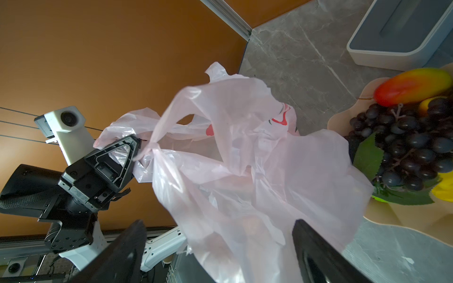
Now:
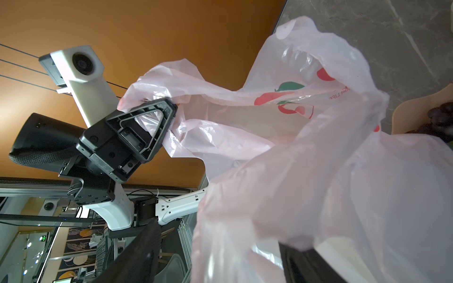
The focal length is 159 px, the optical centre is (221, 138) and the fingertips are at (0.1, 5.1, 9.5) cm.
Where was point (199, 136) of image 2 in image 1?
[161, 162]
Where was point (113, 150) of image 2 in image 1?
[90, 182]
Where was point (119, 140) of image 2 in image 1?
[95, 174]
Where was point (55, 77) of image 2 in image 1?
[45, 130]
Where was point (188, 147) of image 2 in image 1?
[153, 172]
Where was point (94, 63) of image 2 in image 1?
[78, 118]
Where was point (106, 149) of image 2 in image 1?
[83, 181]
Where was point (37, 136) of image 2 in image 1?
[23, 182]
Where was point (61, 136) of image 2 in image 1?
[45, 180]
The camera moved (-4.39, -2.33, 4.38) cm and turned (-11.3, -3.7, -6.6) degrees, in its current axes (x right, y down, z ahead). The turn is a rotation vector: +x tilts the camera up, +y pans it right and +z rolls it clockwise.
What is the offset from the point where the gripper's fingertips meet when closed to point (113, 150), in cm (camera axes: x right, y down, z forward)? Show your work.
Same point in image 1: (90, 182)
Lens distortion: small, but non-square pixels can throw off triangulation
Depth ≈ 18.9 cm
Right of the camera = (x - centre x) × depth / focal length = (113 - 221) × 18.9 / 159 = -12.8 cm
Down from the camera = (y - centre y) × depth / focal length = (150 - 138) × 18.9 / 159 = 1.4 cm
From the fingertips = (right, down, depth) - fingertips = (-12.8, 1.4, 18.9) - (0.1, 5.1, 9.5) = (-12.9, -3.7, 9.4) cm
Between the fingers? no
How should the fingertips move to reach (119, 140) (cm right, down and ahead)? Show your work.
Same point in image 1: (95, 174)
Lens distortion: small, but non-square pixels can throw off triangulation
Depth ≈ 19.3 cm
Right of the camera = (x - centre x) × depth / focal length = (119 - 221) × 19.3 / 159 = -12.4 cm
Down from the camera = (y - centre y) × depth / focal length = (140 - 138) × 19.3 / 159 = 0.2 cm
From the fingertips = (right, down, depth) - fingertips = (-12.4, 0.2, 19.3) - (0.1, 5.1, 9.5) = (-12.5, -4.9, 9.8) cm
Between the fingers? no
